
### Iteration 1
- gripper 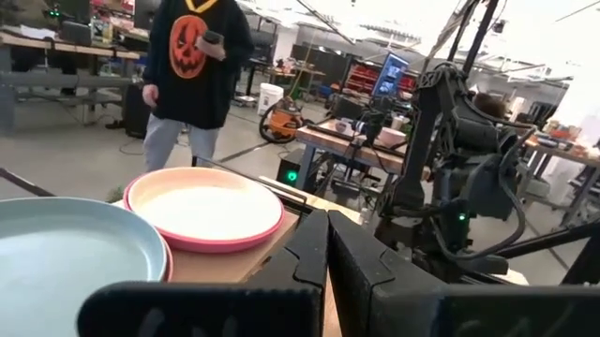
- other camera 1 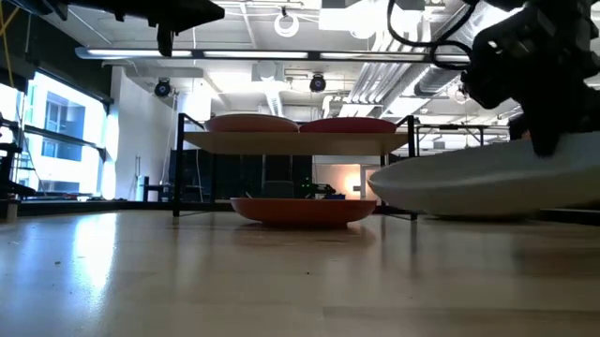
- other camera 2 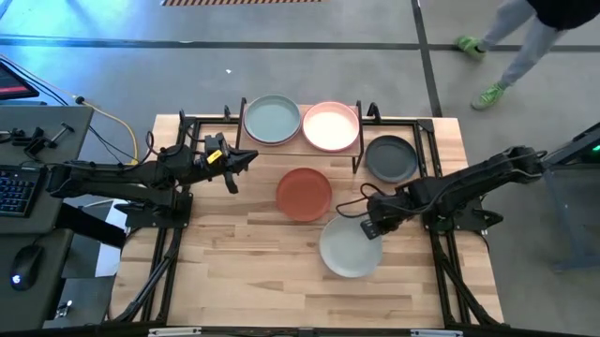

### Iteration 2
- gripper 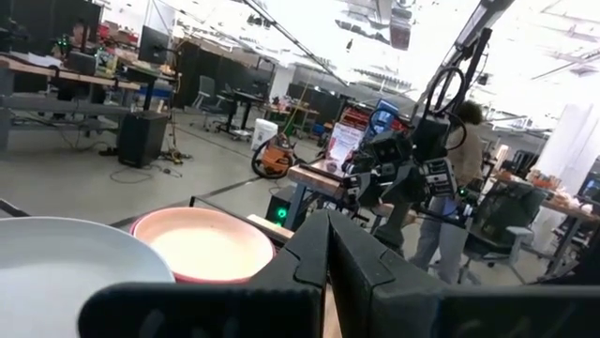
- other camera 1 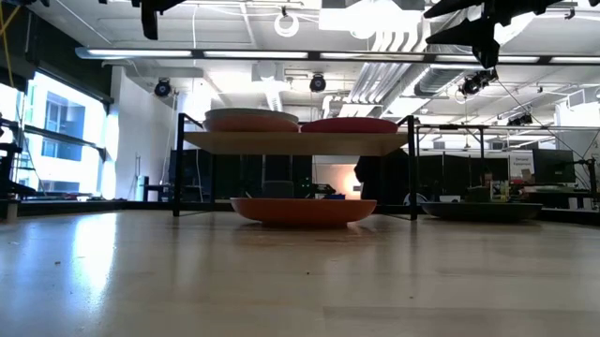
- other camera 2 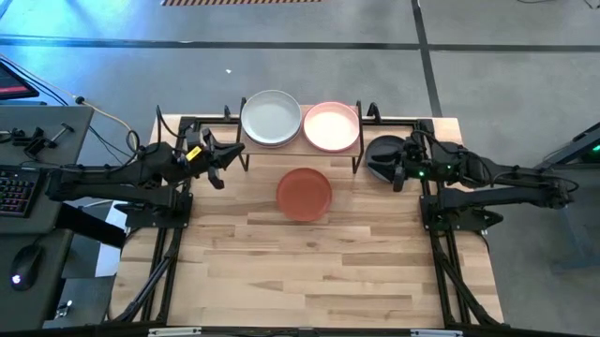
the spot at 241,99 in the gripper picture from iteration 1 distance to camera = 19ft.
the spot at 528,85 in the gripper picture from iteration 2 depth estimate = 15ft.
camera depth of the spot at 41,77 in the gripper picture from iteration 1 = 9ft.
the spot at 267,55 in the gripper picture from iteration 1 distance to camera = 18ft.
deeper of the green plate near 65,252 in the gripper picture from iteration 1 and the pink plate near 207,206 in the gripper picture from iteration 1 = The pink plate.
